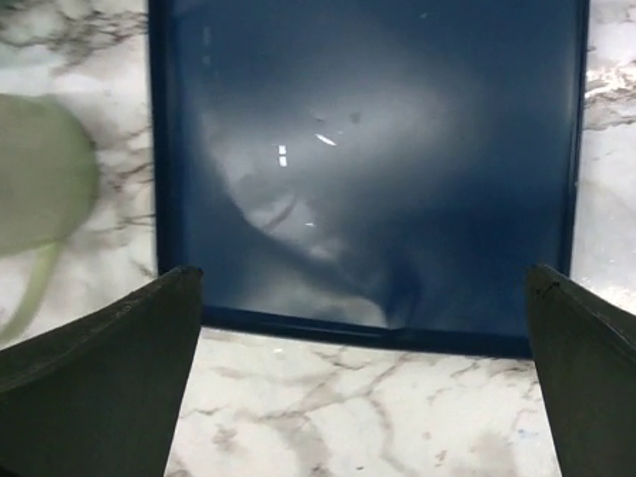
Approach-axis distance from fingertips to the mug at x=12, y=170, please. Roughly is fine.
96 millimeters.
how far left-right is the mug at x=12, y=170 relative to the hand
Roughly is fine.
Left 163 millimeters.
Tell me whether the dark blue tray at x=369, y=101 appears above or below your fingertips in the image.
Above.
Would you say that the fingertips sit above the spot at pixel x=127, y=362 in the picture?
Yes.
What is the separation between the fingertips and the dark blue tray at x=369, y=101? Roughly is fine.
146 millimeters.
